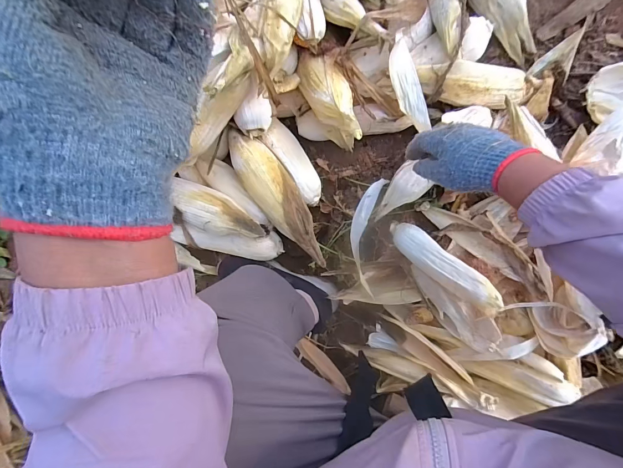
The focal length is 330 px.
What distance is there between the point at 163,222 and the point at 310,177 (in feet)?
1.542

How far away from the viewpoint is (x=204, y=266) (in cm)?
67.1

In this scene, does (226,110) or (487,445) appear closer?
(487,445)

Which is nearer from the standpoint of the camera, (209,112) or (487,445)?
(487,445)

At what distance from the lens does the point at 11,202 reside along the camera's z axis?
13.0cm

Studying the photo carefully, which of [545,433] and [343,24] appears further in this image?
[343,24]

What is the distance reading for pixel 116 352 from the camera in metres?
0.147

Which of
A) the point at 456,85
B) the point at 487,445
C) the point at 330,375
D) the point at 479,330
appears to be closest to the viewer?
the point at 487,445

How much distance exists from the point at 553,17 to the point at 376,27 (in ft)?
1.145

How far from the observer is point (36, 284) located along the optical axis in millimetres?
144

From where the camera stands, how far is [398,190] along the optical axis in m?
0.572

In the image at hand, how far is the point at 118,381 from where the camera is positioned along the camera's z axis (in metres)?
0.143

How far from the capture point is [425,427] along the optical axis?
23.4 centimetres

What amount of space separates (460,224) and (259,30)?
18.19 inches

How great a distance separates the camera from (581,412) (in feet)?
1.162

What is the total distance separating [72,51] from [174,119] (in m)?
0.047

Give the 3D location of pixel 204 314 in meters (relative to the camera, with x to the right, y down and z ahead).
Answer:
(-0.059, 0.044, 0.180)

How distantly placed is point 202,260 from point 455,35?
62.1cm

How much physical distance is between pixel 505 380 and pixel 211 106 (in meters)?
0.700

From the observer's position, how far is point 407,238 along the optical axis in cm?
60.9

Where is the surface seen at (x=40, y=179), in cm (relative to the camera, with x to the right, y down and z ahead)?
(-10.9, -2.2, 13.1)

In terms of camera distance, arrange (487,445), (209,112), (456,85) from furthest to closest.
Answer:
(456,85)
(209,112)
(487,445)

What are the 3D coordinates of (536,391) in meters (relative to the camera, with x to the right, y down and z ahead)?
(0.400, 0.280, 0.577)
